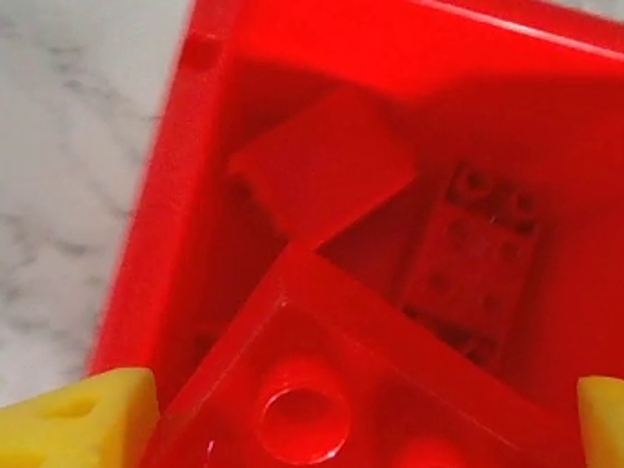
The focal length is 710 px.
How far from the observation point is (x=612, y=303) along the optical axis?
6.68 inches

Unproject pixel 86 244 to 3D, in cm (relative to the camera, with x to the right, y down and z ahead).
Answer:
(-6.4, 0.3, 20.7)

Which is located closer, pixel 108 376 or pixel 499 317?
pixel 108 376

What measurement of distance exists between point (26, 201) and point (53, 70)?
1.61 inches

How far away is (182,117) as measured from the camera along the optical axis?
13.7cm

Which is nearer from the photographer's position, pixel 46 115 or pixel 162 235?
pixel 162 235

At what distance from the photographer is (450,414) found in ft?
0.25

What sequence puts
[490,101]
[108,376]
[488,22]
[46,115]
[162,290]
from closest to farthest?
[108,376] → [162,290] → [488,22] → [490,101] → [46,115]

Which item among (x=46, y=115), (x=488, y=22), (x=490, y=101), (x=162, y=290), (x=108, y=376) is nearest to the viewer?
(x=108, y=376)

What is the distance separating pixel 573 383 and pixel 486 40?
0.288ft

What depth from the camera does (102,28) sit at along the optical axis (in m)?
0.22

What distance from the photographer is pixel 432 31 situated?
16.0 cm

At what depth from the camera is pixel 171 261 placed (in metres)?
0.13

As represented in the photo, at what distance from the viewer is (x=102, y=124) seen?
8.47 inches

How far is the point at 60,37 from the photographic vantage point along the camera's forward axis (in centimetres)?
21.9

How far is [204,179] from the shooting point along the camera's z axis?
149mm

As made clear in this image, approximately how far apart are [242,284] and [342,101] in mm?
57

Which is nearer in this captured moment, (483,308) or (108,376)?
(108,376)

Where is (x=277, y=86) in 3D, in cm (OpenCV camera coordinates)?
(-0.9, -3.9, 19.0)

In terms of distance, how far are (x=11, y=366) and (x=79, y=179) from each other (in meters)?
0.06

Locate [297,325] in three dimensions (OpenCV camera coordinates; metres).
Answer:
(-0.001, 0.010, 0.077)

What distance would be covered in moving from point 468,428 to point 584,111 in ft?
0.41
